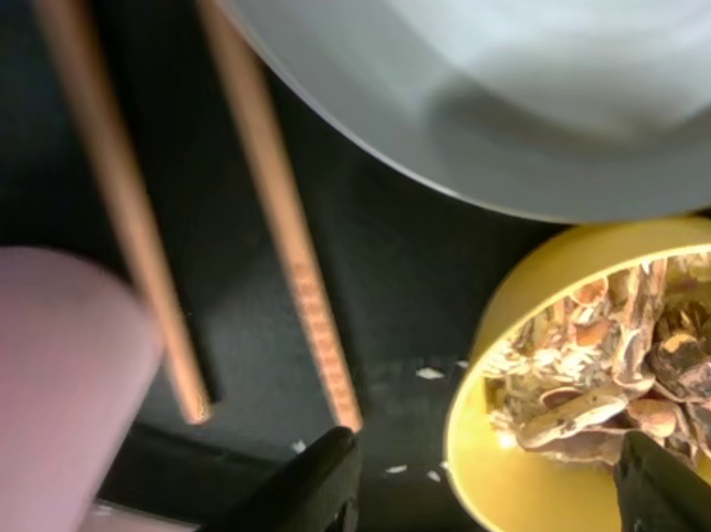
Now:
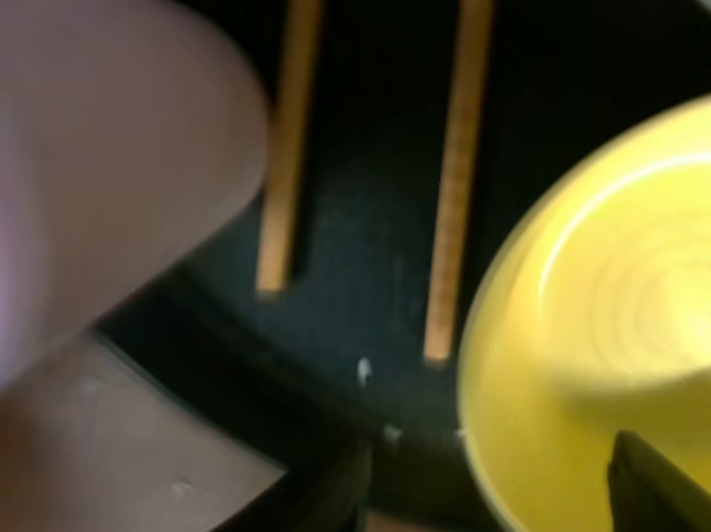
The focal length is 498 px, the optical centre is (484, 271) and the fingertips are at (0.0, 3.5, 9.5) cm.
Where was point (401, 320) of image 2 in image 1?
[313, 405]
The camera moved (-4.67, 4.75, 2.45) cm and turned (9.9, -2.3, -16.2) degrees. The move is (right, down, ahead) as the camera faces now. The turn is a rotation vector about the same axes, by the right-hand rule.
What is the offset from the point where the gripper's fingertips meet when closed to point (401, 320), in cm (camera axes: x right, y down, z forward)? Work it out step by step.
Match in image 1: (313, 405)
Lens distortion: small
Corrected for the turn = (313, 405) rotated by (-9.9, 2.3, 16.2) degrees = (282, 445)
Parallax in y = 445 − 320 = 125 px
Pixels from centre = 445 − 271 = 174 px
Depth = (focal length × move down − pixels from centre × move ahead) ÷ parallax = (498 × 4.75 − 174 × 2.45) ÷ 125 = (2365.5 − 426.3) ÷ 125 = 1939.2 ÷ 125 = 15.5 cm
Right of the camera = (x − centre x) × depth ÷ focal length = (401 − 484) × 15.5 ÷ 498 = -2.6 cm
Down from the camera = (y − centre y) × depth ÷ focal length = (320 − 271) × 15.5 ÷ 498 = 1.5 cm
Offset = (right, down, depth) − fingertips = (-2.6, 1.5, 15.5) − (0.0, 3.5, 9.5) = (-2.6, -2.0, 6.0) cm
Between the fingers? no
